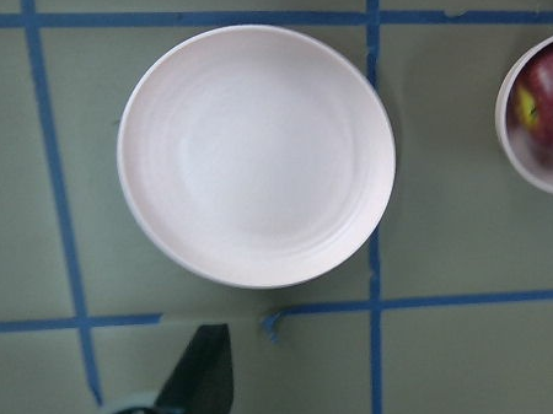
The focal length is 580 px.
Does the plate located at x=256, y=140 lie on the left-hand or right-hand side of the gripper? Left for the plate located at x=256, y=140.
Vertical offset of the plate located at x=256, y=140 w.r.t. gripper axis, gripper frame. 26 mm up in the wrist view.
